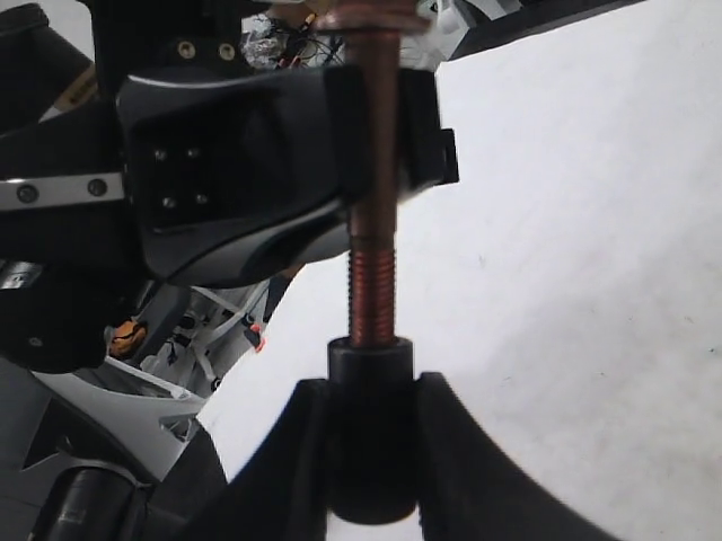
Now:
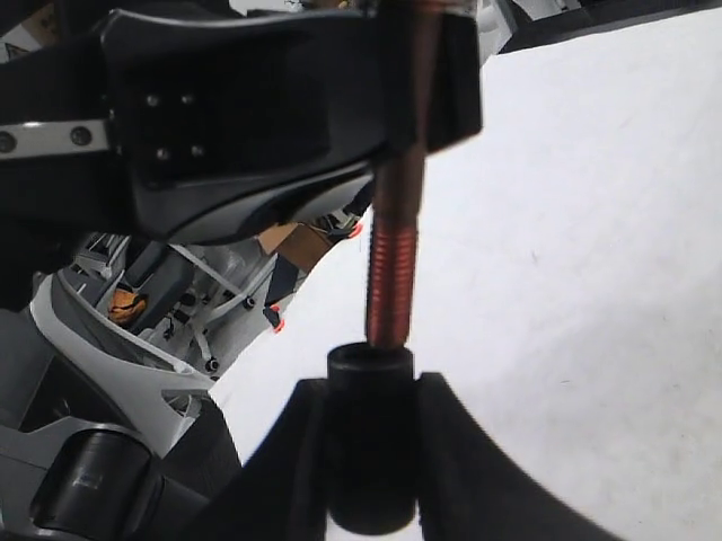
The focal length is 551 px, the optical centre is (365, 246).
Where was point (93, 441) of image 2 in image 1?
[78, 478]
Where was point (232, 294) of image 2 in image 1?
[231, 313]
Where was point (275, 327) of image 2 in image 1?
[256, 347]
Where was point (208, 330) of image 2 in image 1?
[210, 351]
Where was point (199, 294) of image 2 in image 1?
[198, 316]
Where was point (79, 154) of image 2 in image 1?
moved
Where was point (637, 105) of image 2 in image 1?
[570, 104]
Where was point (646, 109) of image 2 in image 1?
[578, 108]
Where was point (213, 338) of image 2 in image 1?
[216, 358]
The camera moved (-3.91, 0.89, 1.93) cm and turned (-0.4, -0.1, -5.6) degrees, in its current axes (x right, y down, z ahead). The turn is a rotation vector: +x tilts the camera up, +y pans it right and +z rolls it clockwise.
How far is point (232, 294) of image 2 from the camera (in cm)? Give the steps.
Same point in image 1: (231, 313)
Lens distortion: small
With the camera's turn undone = (231, 313) rotated by (0.4, 0.1, 5.6) degrees = (226, 296)
Disparity in x = 226 - 232 = -6 px, too small to triangulate
Depth ≈ 321.0 cm
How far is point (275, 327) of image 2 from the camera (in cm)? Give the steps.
Same point in image 1: (256, 347)
Lens distortion: small
With the camera's turn undone = (256, 347) rotated by (0.4, 0.1, 5.6) degrees = (248, 332)
Disparity in x = 248 - 275 = -27 px
Pixels from centre = 248 - 365 = -117 px
Depth = (focal length * move right - pixels from centre * move ahead) / disparity = (551 * (-3.91) - (-117) * 1.93) / (-27) = (-2154.41 - (-225.81)) / (-27) = -1928.6 / (-27) = 71.4 cm
